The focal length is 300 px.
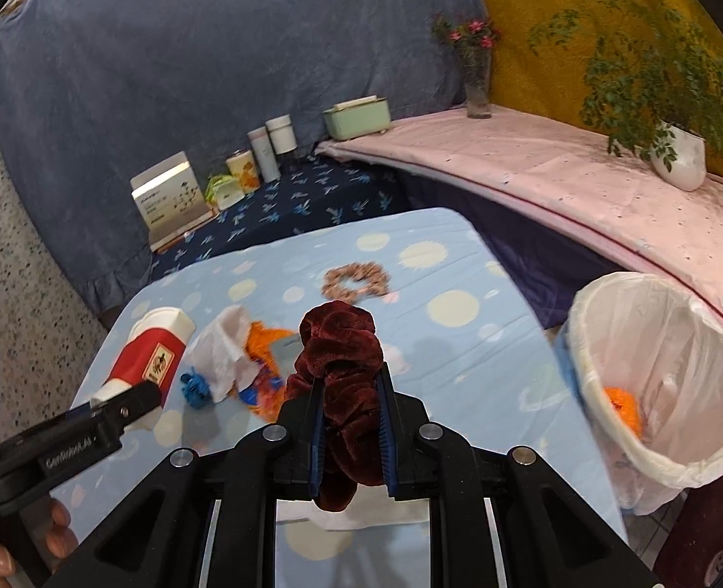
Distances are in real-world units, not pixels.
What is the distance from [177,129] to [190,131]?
0.148ft

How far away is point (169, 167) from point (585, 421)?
3.611 feet

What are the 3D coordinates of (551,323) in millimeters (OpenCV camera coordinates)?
(468, 71, 648)

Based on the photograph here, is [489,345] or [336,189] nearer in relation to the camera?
[489,345]

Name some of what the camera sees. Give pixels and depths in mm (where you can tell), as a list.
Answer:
- pink ledge [547, 175]: 443 mm
- white liner [666, 362]
- box [171, 197]: 787 mm
- dark red velvet scrunchie [339, 357]: 110 mm
- orange scrap [624, 407]
- blue scrap [196, 387]: 266 mm

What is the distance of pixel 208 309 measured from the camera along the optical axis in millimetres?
398

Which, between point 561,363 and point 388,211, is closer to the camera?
point 561,363

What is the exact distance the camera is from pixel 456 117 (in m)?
0.961

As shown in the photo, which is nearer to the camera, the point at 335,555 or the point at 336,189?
the point at 335,555

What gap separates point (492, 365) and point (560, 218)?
0.265m

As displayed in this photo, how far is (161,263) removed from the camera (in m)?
0.656

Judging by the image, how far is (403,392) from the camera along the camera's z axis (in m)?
0.245

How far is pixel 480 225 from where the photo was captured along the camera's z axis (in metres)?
0.707

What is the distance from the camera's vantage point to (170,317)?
7.26 inches

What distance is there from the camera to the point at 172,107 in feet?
2.198

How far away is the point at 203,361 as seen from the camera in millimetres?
263

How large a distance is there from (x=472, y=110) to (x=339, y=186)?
631mm

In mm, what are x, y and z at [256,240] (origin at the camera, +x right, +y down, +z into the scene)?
(-241, -123, 668)
